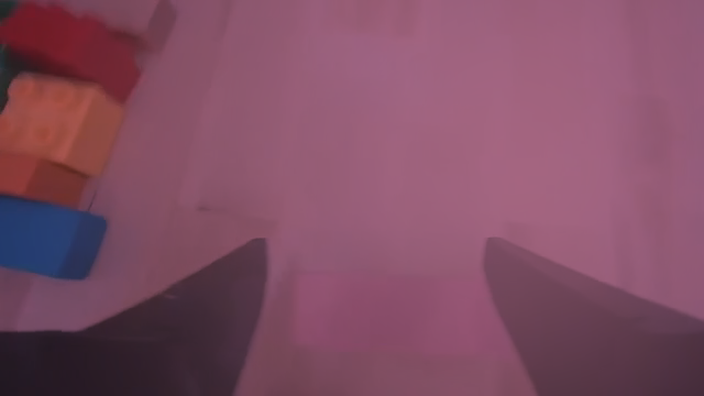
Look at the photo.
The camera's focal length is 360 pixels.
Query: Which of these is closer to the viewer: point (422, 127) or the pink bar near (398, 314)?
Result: The pink bar near (398, 314).
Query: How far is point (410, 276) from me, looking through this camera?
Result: About 0.14 m.
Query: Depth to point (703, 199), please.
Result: About 0.14 m.
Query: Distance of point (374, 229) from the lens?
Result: About 0.14 m.
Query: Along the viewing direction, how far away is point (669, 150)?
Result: About 0.15 m.
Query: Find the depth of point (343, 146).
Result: About 0.15 m.
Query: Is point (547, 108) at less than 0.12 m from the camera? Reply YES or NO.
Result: NO.
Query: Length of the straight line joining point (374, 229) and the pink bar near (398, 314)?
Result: About 0.03 m.
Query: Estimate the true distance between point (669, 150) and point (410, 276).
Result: About 0.12 m.
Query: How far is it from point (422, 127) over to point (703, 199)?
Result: About 0.11 m.
